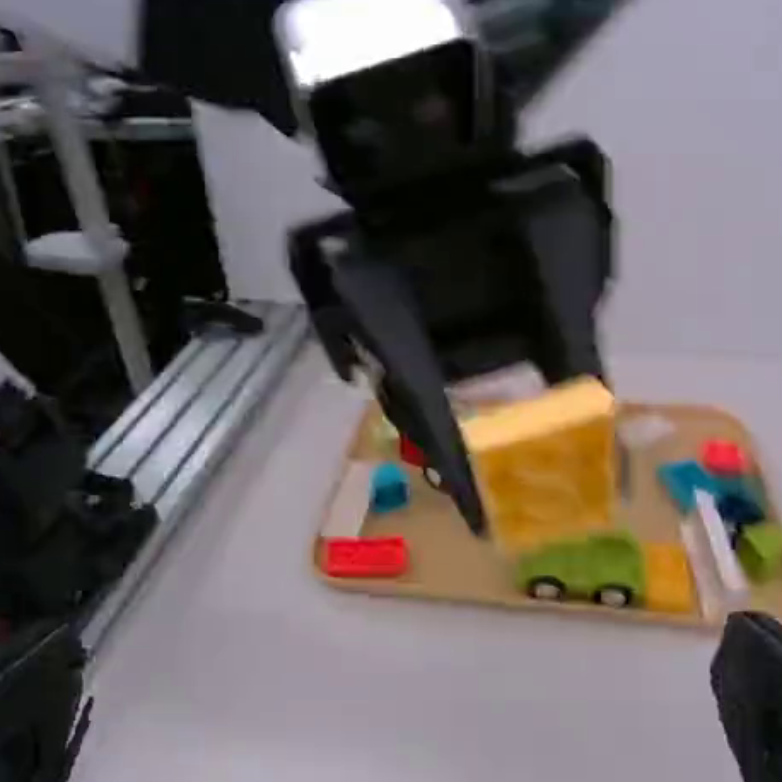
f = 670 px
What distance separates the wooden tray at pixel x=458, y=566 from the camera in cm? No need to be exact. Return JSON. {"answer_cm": 54}
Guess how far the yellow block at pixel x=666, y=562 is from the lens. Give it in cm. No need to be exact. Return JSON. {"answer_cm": 51}
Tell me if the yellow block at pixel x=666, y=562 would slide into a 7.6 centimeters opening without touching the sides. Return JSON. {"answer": true}
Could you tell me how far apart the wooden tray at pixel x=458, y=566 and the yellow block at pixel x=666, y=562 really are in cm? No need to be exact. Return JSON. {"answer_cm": 16}
